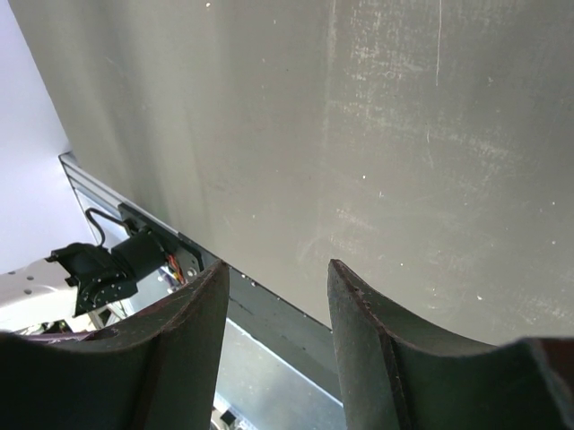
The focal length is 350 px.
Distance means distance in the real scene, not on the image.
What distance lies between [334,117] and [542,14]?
0.389ft

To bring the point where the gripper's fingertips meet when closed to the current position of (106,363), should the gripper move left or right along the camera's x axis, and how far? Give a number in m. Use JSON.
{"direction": "left", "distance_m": 0.020}

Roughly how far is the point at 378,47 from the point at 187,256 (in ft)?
1.260

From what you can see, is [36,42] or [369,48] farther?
[36,42]

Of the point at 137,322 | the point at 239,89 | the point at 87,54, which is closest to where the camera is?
the point at 137,322

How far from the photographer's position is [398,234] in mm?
250

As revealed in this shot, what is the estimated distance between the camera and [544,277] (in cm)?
19.8

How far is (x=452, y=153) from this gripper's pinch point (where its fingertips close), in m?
0.122

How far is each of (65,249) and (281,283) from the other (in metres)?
0.285

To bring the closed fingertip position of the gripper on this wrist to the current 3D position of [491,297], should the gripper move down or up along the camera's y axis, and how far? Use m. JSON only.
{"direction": "down", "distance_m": 0.032}

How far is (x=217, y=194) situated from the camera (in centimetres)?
37.7

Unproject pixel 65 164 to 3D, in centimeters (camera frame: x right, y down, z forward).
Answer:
(-42.5, -10.3, 66.6)

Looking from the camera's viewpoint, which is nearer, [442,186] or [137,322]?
[137,322]

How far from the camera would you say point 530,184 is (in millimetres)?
179

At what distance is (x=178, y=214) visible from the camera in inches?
18.23

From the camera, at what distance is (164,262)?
53.1cm

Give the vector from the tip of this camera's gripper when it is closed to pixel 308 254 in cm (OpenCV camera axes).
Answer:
(2.3, 1.4, 18.0)

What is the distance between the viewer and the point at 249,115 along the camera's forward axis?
0.284 meters

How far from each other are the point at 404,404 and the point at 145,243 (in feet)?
1.647

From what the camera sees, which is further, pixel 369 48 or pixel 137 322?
pixel 369 48

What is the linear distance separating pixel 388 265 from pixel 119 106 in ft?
1.174

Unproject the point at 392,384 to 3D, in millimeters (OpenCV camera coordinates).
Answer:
(19, 30, 64)

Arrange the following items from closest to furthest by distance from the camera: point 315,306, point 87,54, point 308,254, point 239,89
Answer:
1. point 239,89
2. point 308,254
3. point 315,306
4. point 87,54

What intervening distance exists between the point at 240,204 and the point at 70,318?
272mm

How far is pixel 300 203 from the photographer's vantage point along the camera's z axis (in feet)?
0.983

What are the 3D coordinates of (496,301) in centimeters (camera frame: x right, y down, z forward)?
(13.6, 5.4, 22.6)

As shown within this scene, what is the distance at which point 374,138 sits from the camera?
0.734 feet
